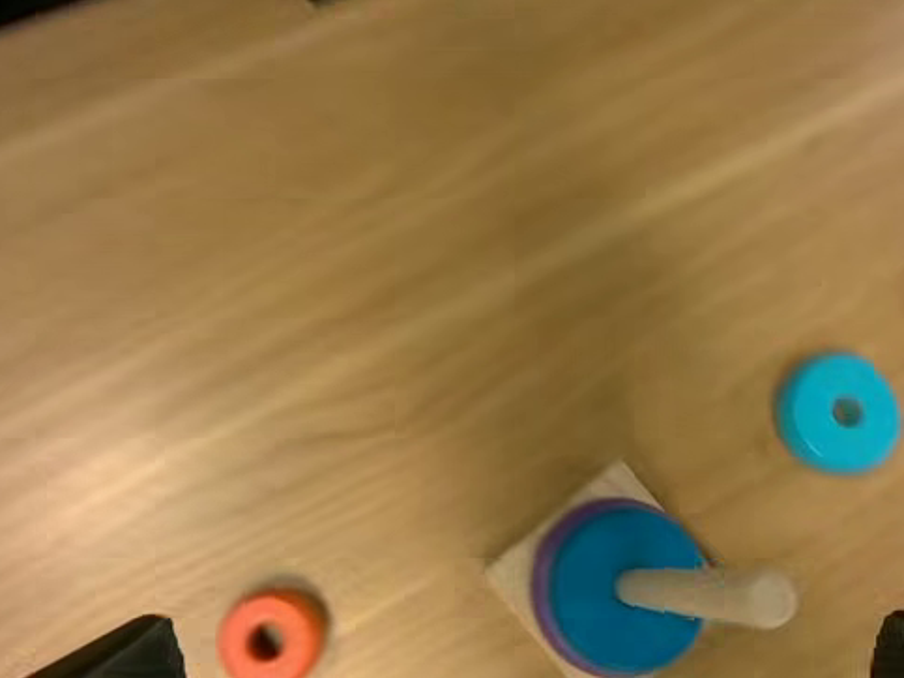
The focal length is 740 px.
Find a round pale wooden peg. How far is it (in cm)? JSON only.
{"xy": [730, 596], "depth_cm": 18.7}
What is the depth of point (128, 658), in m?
0.072
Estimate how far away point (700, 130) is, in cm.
41.3
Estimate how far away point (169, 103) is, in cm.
37.7
